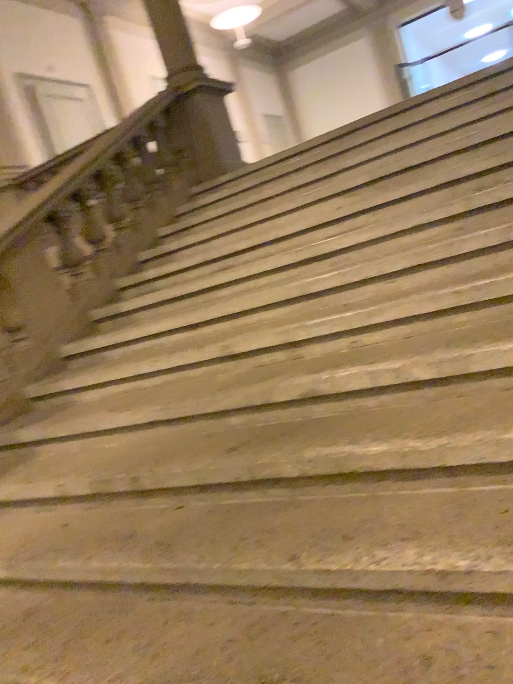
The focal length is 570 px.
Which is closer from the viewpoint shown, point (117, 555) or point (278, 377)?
point (117, 555)

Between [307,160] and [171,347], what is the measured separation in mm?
2052

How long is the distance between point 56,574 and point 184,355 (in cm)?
116

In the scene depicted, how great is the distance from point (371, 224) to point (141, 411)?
1.47 m

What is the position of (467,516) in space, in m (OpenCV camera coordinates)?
(0.53, 0.45, 1.42)

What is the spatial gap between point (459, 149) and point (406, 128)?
2.31 ft

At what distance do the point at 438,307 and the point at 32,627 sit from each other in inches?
70.9

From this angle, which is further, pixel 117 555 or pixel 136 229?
pixel 136 229

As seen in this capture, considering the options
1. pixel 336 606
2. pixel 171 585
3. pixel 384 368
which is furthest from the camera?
pixel 384 368

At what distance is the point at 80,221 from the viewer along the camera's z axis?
3.89m

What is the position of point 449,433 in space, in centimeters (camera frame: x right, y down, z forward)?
(56, 28, 164)

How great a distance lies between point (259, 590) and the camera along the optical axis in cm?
164

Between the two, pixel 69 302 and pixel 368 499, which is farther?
pixel 69 302

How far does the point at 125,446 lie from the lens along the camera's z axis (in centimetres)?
243

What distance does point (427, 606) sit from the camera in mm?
1385

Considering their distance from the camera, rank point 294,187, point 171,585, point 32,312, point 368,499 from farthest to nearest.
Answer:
point 294,187 > point 32,312 > point 171,585 > point 368,499

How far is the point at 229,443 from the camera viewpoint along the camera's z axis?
2.13 metres

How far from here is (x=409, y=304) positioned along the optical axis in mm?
2266

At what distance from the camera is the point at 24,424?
3018mm

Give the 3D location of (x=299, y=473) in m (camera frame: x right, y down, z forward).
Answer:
(0.14, 0.45, 1.86)

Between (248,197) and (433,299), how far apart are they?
2286 millimetres

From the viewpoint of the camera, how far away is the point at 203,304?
3.19 meters

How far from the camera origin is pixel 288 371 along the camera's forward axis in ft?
7.56
